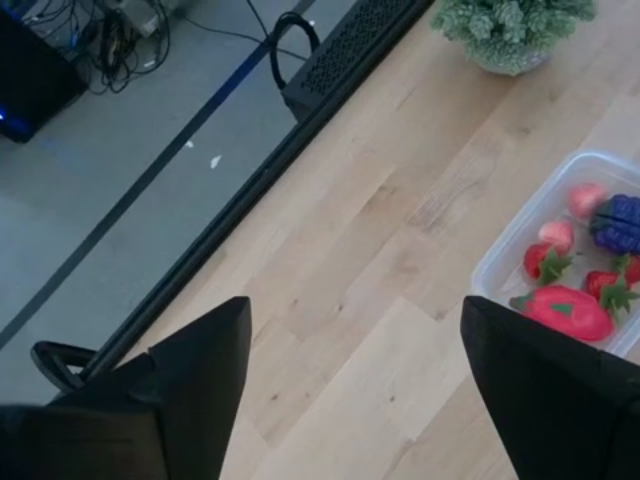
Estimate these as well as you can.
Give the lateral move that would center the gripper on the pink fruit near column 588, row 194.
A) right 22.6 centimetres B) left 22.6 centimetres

A)

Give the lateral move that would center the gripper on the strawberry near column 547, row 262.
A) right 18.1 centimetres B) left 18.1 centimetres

A)

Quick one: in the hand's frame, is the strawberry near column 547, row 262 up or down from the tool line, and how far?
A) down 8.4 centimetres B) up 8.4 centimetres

A)

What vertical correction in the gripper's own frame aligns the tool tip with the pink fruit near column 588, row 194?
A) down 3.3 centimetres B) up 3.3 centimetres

A)

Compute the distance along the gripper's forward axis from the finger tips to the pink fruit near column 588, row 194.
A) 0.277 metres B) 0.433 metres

A)

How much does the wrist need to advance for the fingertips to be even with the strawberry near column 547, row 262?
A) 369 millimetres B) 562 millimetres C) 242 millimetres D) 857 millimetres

C)

